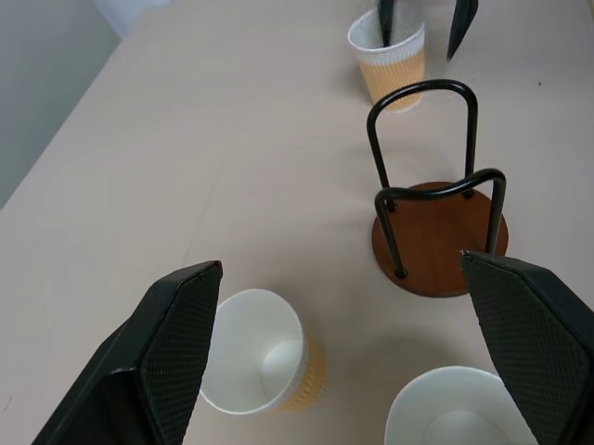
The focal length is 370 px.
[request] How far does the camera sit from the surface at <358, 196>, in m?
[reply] The surface at <358, 196> sits about 0.333 meters away.
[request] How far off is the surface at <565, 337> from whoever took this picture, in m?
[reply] Roughly 0.062 meters.
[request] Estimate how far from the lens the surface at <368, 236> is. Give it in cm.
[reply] Approximately 31.0 centimeters.
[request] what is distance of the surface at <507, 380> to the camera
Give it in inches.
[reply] I'd say 3.2 inches.
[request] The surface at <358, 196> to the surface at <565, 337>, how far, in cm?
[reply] About 27.4 centimeters.
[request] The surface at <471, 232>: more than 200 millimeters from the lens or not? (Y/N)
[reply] Y
